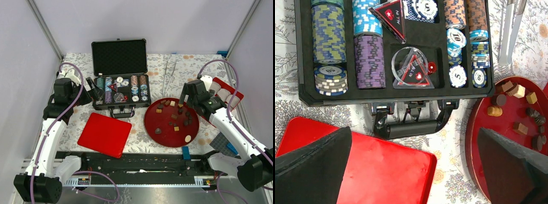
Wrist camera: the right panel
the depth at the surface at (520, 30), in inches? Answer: 22.0 inches.
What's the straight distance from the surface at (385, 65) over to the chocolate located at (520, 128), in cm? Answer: 35.9 centimetres.
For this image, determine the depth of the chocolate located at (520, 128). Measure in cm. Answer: 50.4 centimetres.
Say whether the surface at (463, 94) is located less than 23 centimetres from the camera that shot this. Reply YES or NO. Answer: NO.
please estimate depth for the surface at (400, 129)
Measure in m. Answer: 0.357 metres.
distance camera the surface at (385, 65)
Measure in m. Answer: 0.321 metres.
